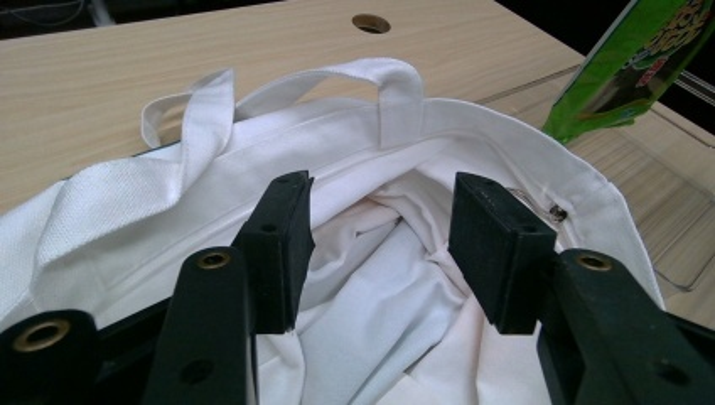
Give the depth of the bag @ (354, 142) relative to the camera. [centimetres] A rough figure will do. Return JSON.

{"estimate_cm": 20}

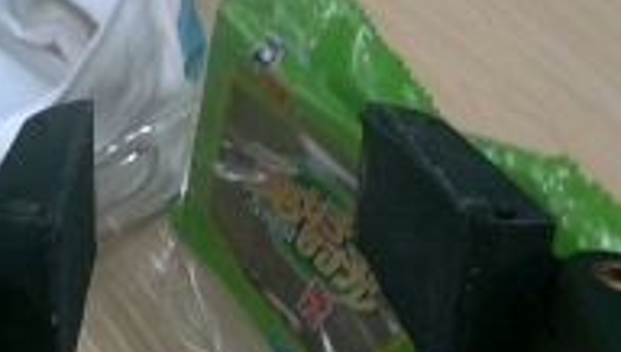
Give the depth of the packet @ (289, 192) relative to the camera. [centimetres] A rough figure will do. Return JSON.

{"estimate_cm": 22}

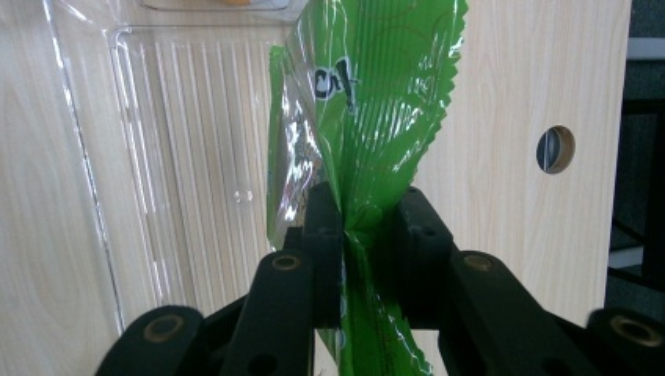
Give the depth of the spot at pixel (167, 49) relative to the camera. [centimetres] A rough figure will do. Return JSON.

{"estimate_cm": 24}

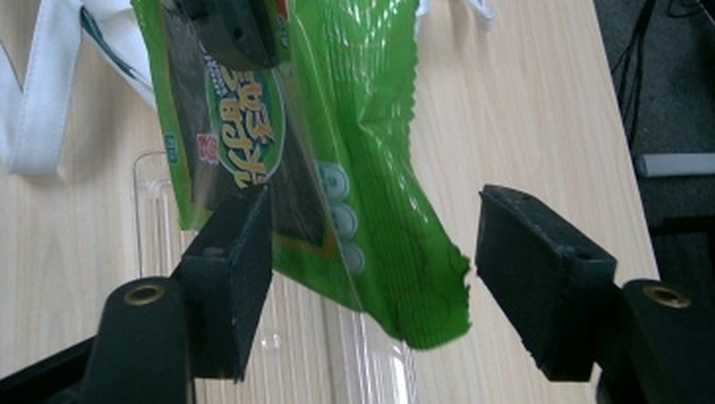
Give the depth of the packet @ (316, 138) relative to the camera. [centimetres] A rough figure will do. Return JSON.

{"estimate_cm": 9}

